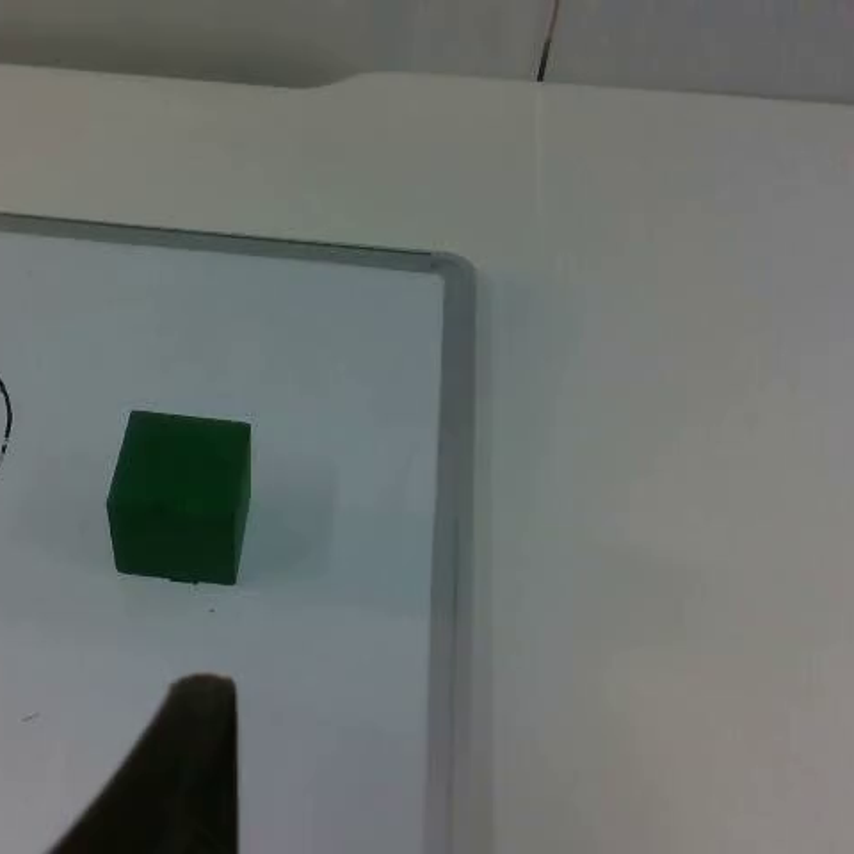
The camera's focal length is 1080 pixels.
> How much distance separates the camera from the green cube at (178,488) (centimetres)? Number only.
41.5
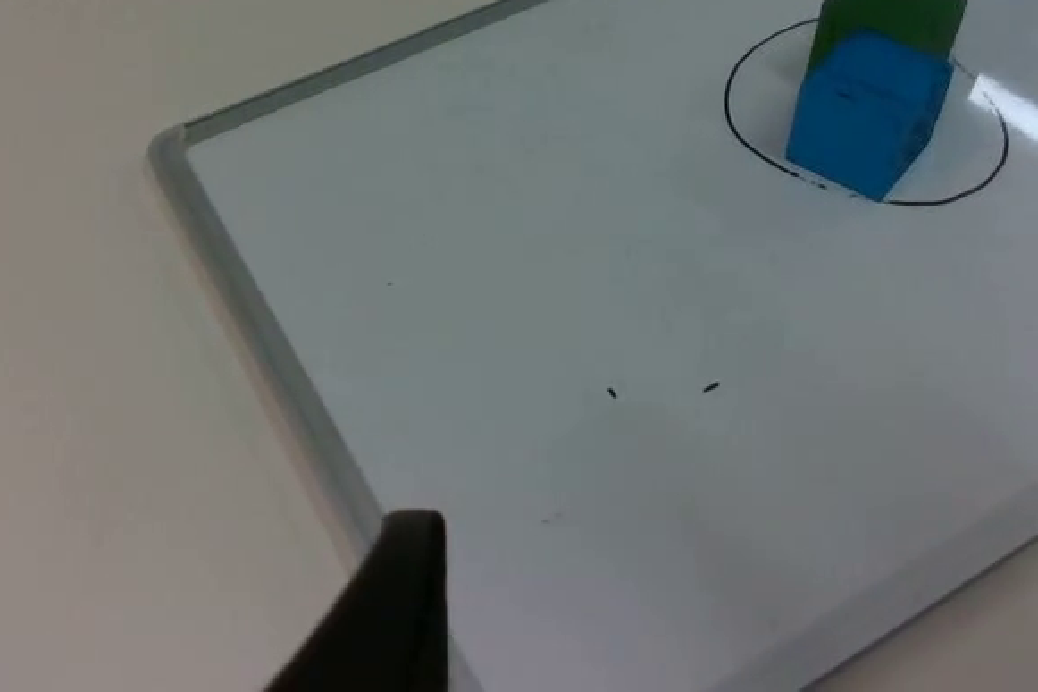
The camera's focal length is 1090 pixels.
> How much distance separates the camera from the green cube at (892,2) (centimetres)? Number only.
52.3
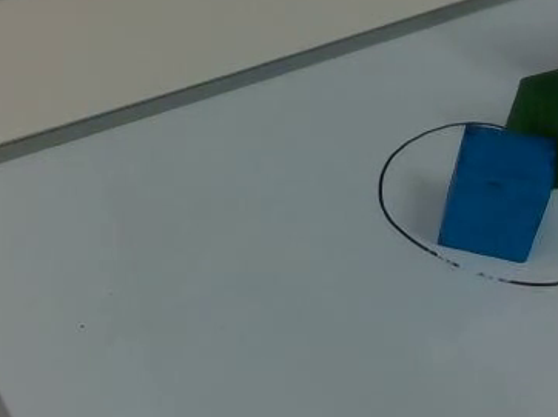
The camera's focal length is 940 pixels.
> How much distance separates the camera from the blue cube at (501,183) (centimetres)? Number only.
49.4
